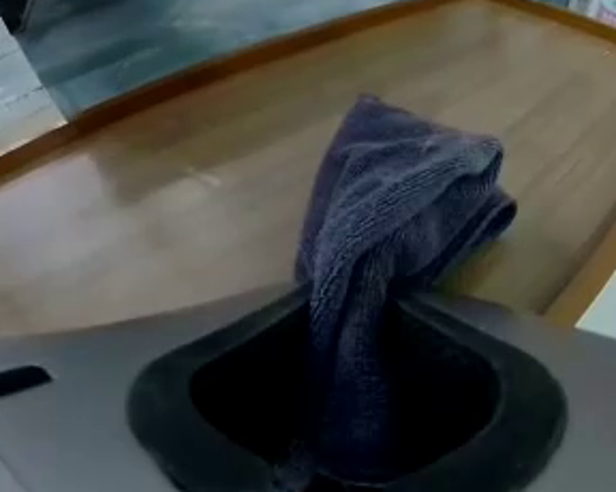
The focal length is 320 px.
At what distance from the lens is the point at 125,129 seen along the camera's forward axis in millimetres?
234

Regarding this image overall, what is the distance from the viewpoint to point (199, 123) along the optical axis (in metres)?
0.222

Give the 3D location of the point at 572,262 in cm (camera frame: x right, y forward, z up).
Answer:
(11.0, 11.6, -1.5)

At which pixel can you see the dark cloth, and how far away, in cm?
(398,202), 9.9 cm

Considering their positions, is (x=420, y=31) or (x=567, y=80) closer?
(x=567, y=80)

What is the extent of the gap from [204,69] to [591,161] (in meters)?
0.292

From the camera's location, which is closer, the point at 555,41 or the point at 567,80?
the point at 567,80

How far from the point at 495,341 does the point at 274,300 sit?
2.34 inches

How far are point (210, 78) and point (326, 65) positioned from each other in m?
0.101

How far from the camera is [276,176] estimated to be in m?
0.183

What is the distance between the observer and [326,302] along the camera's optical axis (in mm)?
102

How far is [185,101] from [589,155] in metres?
0.291

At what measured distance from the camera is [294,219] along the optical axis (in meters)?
0.165

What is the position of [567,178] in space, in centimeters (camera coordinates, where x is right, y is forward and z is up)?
(13.6, 13.6, 2.6)

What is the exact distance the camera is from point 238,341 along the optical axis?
81mm

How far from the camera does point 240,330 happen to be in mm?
85

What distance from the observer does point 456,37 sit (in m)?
0.231

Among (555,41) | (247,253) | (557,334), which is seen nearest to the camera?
(557,334)
